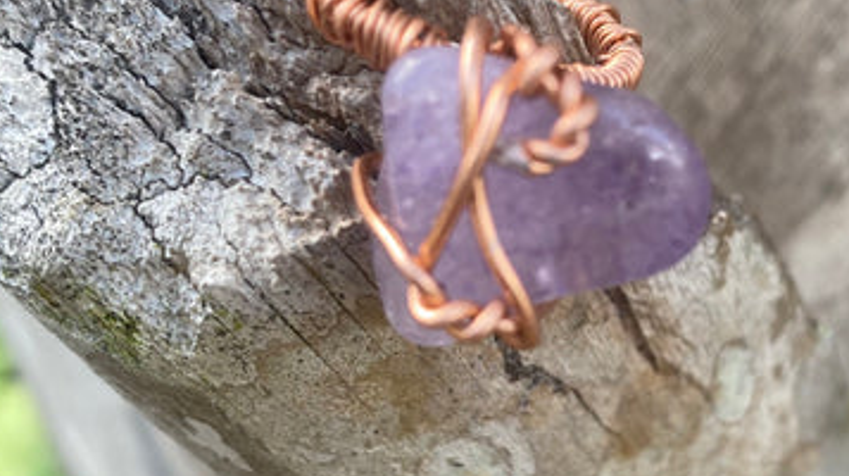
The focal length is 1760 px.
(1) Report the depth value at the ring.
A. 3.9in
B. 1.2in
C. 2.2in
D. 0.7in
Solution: A. 3.9in
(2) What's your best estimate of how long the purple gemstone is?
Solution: 0.8in
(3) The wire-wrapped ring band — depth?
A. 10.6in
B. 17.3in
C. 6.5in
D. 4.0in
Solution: D. 4.0in
